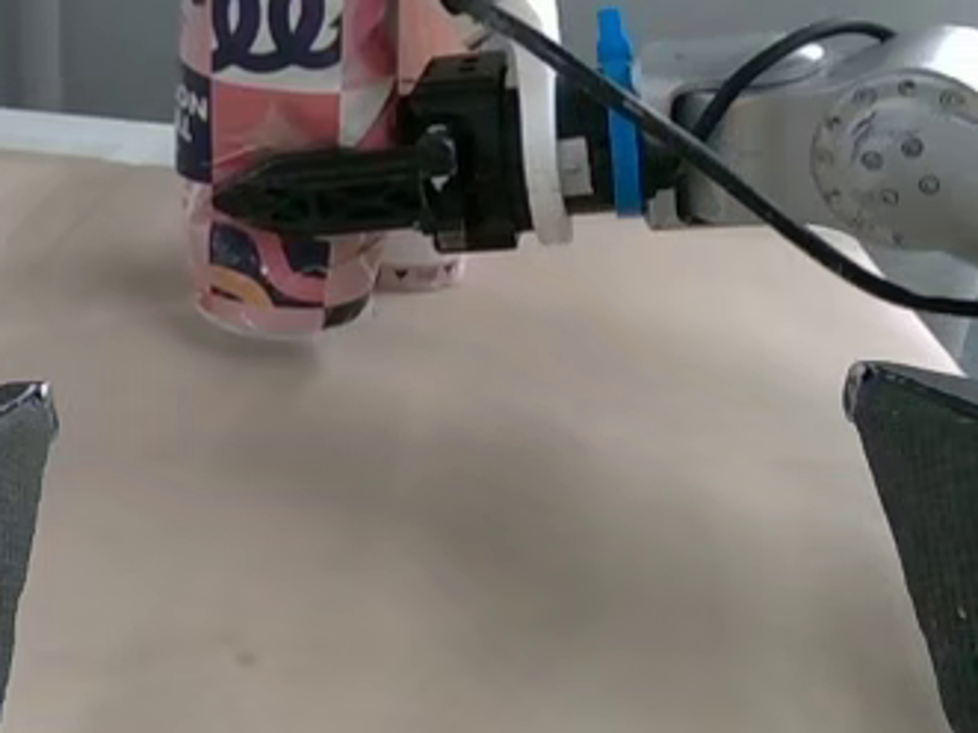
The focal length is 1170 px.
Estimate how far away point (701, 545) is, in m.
0.33
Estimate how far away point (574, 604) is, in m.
0.30
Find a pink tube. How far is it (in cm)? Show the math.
Position in the image: (291, 90)
Endpoints: (175, 95), (391, 106)
Apparent size = sqrt((391 - 175)**2 + (106 - 95)**2) = 216 px
Real size ~ 7.4 cm
Depth = focal length * real size / apparent size = 1170 * 7.4 / 216 = 40.1 cm
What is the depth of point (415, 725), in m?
0.26
